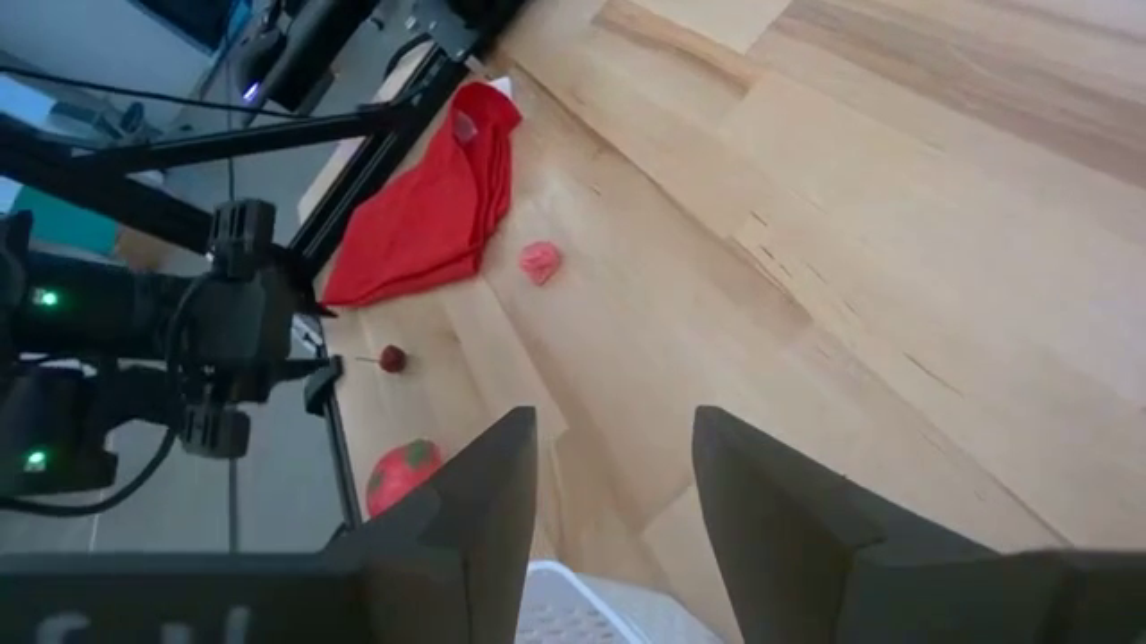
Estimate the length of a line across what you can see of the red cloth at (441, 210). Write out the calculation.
Actual size ~ 22.7 cm
Endpoints: (360, 304), (520, 120)
Size in the image = sqrt((520 - 360)**2 + (304 - 120)**2) = 244 px
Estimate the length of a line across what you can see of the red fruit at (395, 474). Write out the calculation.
Actual size ~ 5.4 cm
Endpoints: (367, 495), (436, 445)
Size in the image = sqrt((436 - 367)**2 + (495 - 445)**2) = 85 px
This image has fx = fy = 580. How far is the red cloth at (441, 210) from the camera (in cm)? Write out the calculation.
Distance from the camera = focal length * actual size / size in the image = 580 * 22.7 / 244 = 54.0 cm
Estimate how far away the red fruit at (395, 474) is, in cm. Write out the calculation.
Distance from the camera = focal length * actual size / size in the image = 580 * 5.4 / 85 = 36.8 cm
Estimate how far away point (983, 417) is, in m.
0.218
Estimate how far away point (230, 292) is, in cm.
35.0
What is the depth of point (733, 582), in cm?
8.8
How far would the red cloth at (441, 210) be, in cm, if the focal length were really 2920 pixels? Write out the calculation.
Distance from the camera = focal length * actual size / size in the image = 2920 * 22.7 / 244 = 271.7 cm
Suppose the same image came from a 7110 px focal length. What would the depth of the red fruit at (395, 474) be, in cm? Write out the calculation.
Distance from the camera = focal length * actual size / size in the image = 7110 * 5.4 / 85 = 451.7 cm
